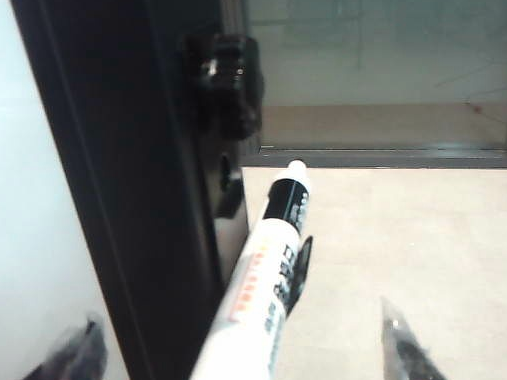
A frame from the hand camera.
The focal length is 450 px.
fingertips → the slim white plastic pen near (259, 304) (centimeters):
0.6
